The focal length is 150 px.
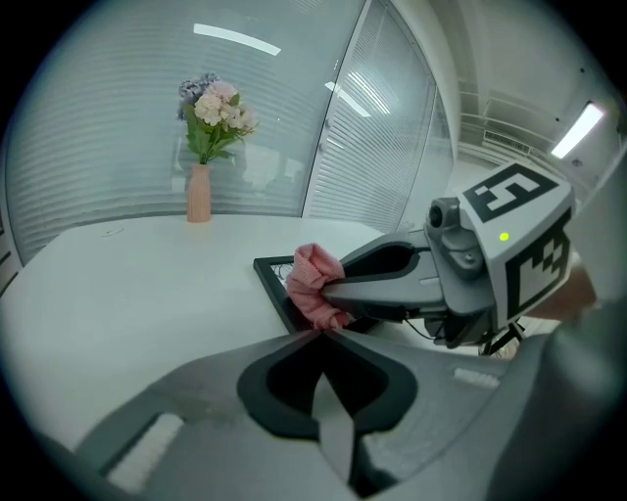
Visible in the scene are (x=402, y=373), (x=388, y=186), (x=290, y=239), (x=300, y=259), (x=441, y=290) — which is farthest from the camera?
(x=388, y=186)

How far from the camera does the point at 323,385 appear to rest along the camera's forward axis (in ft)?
0.339

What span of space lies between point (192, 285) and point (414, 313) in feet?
0.711

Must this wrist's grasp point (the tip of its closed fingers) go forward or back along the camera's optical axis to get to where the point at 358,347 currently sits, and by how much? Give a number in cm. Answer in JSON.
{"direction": "back", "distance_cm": 3.6}

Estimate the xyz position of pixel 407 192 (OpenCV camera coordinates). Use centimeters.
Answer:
(77.0, -50.5, 107.6)

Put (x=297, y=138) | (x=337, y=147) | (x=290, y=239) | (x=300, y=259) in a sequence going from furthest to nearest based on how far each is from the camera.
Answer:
(x=337, y=147) > (x=297, y=138) > (x=290, y=239) > (x=300, y=259)

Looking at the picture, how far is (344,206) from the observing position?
2.303ft

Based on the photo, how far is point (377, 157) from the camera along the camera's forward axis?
0.669 metres

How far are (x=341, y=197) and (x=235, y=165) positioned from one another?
46.0 cm

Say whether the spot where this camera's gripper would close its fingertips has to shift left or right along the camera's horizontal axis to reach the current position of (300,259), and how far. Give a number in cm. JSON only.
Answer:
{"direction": "left", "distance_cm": 2.1}

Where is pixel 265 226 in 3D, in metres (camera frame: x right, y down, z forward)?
(-0.129, -0.067, 0.368)

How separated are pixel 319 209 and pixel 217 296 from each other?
54.3cm

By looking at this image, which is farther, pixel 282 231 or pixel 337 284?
pixel 282 231

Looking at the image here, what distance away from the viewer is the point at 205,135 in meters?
0.189

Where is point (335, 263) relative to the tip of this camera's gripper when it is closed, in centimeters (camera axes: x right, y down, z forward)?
(1.0, -4.3, 2.2)

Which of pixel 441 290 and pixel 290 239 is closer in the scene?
pixel 441 290

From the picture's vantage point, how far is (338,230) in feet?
1.717

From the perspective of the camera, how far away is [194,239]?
0.725 feet

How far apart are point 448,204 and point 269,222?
1.299 ft

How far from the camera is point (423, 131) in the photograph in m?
0.844

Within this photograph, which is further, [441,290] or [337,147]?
[337,147]

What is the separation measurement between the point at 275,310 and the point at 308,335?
2.48 inches

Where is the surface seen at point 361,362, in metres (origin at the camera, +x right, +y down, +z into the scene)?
(0.024, 0.056, 0.063)

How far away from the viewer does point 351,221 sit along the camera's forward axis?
786mm

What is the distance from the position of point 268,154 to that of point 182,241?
1.151 feet

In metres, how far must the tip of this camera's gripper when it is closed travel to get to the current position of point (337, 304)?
0.020

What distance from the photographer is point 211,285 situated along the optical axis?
0.148 metres
